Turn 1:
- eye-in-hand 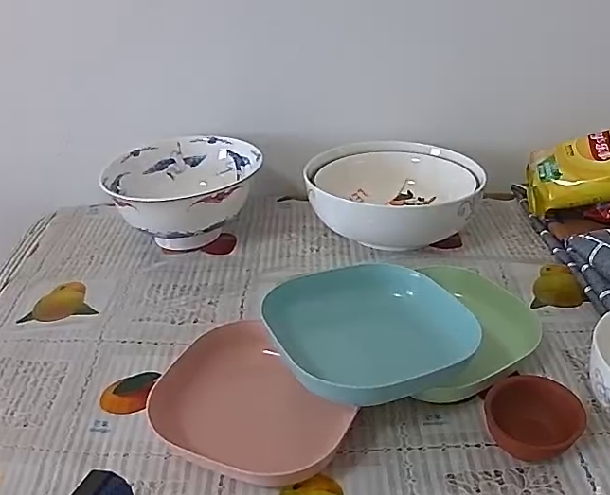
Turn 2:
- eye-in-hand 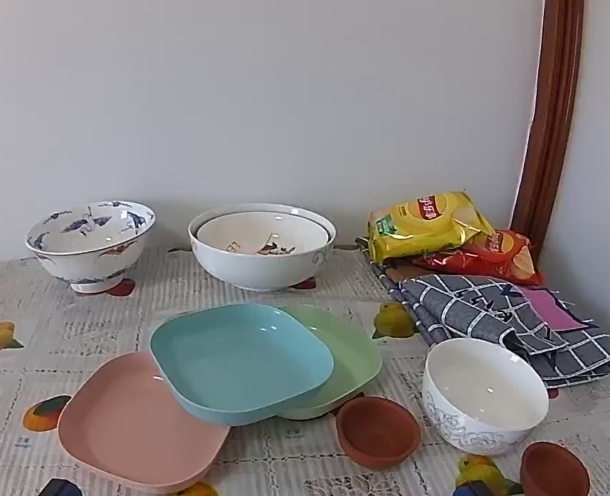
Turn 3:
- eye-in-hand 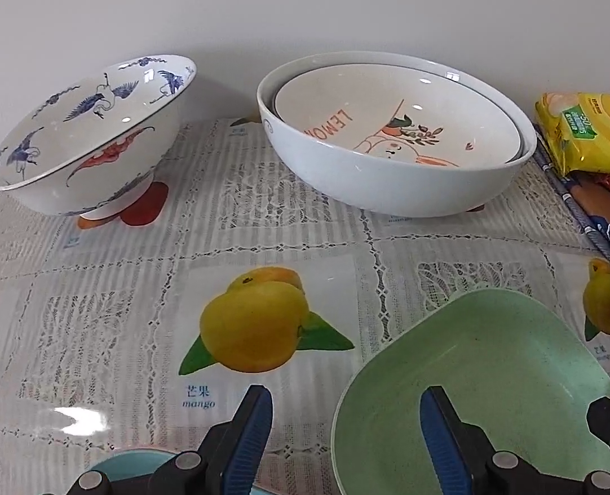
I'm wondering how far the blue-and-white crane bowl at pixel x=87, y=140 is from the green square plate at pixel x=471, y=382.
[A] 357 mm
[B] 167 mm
[A] 357 mm

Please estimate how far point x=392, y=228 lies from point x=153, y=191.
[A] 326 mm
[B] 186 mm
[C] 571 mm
[B] 186 mm

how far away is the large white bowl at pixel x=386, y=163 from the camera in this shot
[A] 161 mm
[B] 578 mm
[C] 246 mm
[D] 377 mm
[A] 161 mm

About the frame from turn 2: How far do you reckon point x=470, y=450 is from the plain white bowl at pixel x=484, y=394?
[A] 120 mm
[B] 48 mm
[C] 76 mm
[C] 76 mm

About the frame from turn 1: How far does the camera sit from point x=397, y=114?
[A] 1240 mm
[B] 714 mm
[B] 714 mm

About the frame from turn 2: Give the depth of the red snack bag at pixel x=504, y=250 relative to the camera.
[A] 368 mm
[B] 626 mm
[B] 626 mm

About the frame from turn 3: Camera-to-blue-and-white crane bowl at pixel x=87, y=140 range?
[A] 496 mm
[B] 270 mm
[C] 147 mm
[B] 270 mm

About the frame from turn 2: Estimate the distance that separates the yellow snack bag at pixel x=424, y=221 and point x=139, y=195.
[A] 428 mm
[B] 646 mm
[A] 428 mm

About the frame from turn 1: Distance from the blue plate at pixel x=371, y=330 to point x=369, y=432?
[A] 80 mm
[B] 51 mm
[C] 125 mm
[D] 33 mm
[A] 80 mm

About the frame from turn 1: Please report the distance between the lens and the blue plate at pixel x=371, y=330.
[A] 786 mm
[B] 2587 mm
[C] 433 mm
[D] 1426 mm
[C] 433 mm

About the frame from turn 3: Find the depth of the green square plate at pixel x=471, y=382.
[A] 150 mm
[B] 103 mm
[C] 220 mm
[A] 150 mm

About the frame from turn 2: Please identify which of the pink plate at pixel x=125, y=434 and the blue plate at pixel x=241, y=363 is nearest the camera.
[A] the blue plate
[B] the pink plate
[B] the pink plate

